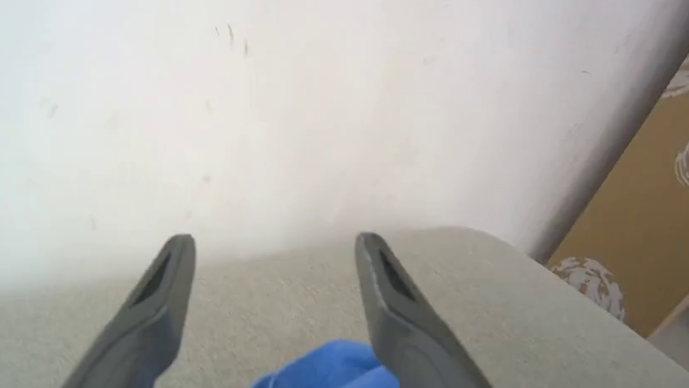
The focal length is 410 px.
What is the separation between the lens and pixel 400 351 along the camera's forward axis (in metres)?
0.079

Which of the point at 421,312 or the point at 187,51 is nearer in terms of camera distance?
the point at 421,312

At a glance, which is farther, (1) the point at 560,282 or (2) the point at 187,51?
(1) the point at 560,282

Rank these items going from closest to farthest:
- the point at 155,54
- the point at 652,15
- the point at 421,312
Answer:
the point at 421,312 → the point at 155,54 → the point at 652,15

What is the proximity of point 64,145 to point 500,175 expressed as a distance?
0.699 meters

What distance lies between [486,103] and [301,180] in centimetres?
31.7

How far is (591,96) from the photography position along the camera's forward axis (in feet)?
2.652

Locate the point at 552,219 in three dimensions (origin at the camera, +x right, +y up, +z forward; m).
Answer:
(0.479, -0.059, 1.031)

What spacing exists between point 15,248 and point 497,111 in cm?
67.4

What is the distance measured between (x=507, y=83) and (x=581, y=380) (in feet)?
1.370

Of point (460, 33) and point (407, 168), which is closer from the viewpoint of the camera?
point (460, 33)

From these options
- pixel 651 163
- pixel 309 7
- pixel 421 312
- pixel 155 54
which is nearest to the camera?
pixel 421 312

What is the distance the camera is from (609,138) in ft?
3.109

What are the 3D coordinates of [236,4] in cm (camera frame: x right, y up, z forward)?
(-10.1, 17.9, 37.8)

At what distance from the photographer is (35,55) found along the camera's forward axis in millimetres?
312

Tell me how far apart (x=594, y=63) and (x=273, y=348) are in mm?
732

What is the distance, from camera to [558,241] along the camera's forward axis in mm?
1129

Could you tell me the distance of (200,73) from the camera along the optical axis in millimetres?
396

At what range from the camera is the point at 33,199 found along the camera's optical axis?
0.375 m

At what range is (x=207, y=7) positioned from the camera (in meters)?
0.366

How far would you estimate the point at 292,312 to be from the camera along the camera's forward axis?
1.196ft

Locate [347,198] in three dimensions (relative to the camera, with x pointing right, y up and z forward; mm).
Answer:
(3, -7, 613)

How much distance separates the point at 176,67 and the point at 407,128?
0.331 m
